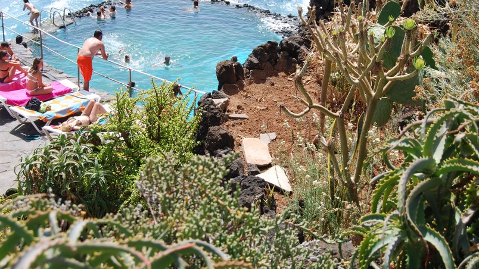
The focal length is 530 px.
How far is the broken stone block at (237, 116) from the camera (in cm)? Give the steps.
Edges: (228, 116), (248, 115)
Physical size ~ 26.1 cm
Size in the image = sqrt((248 - 228)**2 + (116 - 115)**2) = 20 px
Distance = focal length * physical size / size in the image = 530 * 26.1 / 20 = 691.6 cm
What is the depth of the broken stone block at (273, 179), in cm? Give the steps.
Edges: (261, 171), (292, 191)
Physical size ~ 36.2 cm
Size in the image = sqrt((292 - 261)**2 + (191 - 171)**2) = 37 px
Distance = focal length * physical size / size in the image = 530 * 36.2 / 37 = 518.5 cm
